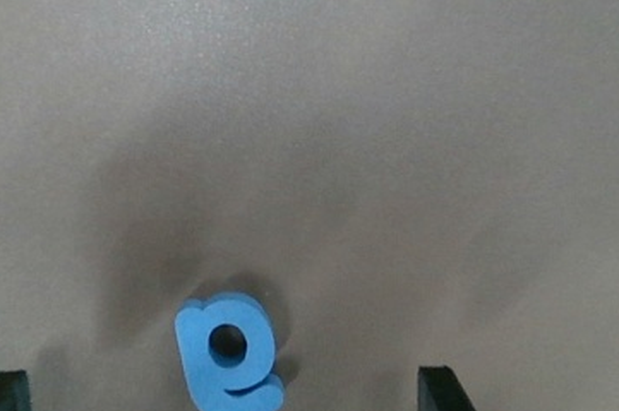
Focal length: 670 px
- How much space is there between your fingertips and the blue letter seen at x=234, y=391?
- 0.6 cm
